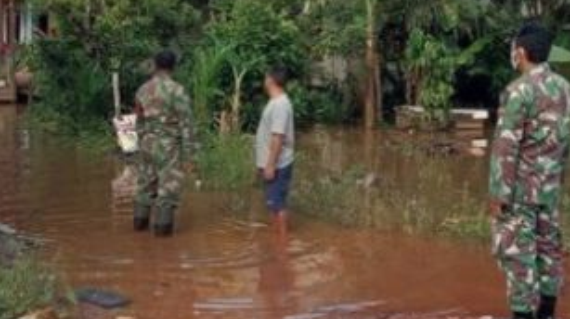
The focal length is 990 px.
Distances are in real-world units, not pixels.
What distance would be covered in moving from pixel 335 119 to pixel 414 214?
10.5 meters

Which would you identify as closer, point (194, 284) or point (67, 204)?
point (194, 284)

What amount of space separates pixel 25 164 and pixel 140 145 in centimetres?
525

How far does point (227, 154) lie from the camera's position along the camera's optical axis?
12324 mm

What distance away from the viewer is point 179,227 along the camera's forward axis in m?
9.35

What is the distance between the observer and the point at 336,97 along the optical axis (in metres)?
20.4

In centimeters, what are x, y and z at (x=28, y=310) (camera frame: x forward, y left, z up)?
(627, 158, -93)

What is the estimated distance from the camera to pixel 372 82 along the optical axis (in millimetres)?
18953

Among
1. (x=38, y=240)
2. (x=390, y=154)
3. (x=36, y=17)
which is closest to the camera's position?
(x=38, y=240)

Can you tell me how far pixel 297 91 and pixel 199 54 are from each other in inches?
131

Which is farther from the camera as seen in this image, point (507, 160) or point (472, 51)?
point (472, 51)

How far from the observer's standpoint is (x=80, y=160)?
13.9 metres

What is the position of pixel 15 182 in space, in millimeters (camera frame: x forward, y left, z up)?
(12081, 3241, -272)

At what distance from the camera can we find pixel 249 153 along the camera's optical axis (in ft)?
41.1

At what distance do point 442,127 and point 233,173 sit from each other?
8.07 m

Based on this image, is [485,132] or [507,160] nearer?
[507,160]

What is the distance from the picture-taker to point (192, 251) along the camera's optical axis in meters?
8.41

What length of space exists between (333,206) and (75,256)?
9.68ft

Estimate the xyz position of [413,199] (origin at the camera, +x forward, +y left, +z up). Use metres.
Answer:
(10.91, -1.42, -0.44)

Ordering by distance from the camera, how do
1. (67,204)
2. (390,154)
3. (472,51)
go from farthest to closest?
(472,51)
(390,154)
(67,204)

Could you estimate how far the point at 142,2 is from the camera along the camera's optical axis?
16864 millimetres

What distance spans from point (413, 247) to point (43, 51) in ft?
36.8

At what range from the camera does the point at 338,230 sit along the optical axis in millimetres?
9256
